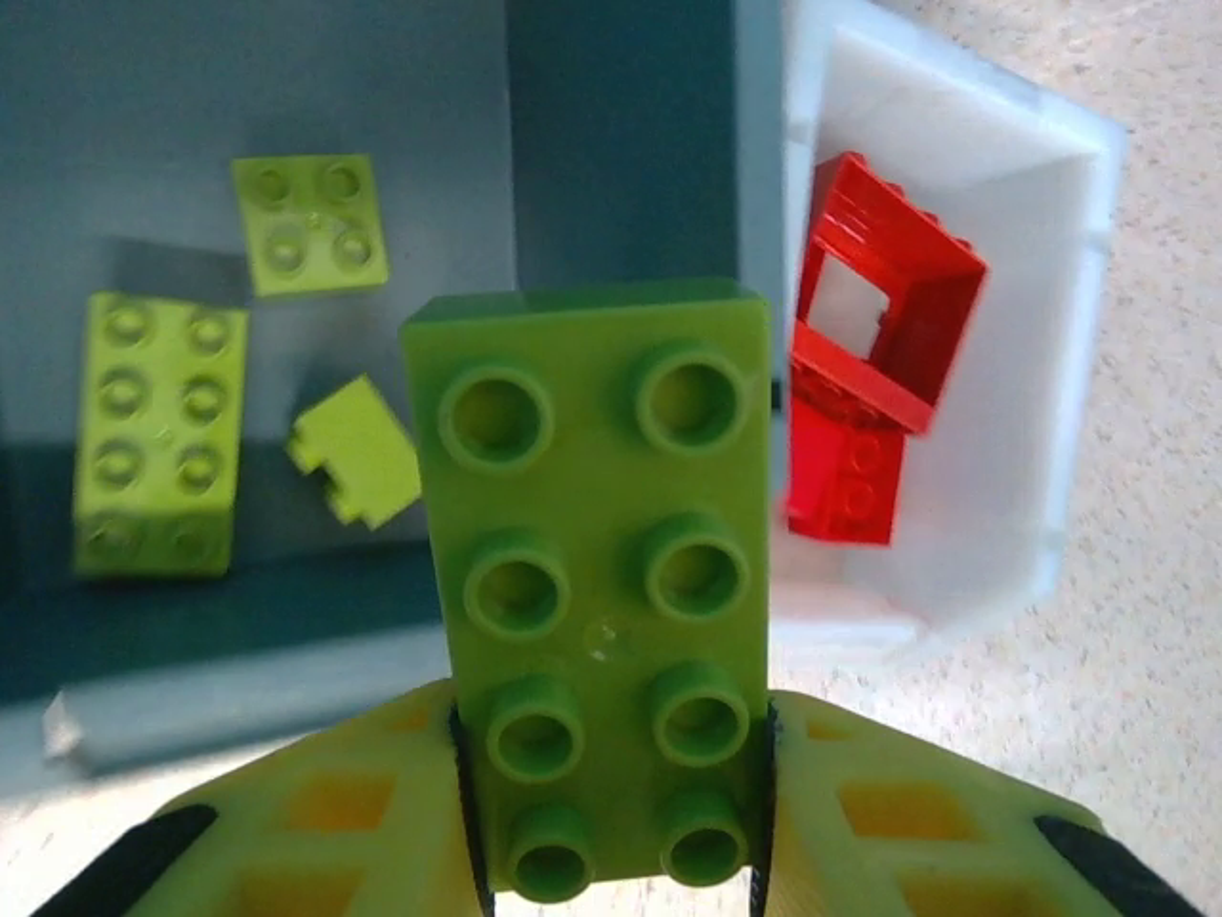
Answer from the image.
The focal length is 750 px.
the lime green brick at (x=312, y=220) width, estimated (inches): 1.2
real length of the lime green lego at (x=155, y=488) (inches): 2.5
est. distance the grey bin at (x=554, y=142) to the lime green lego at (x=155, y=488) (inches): 5.0
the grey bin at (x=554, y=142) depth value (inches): 7.5
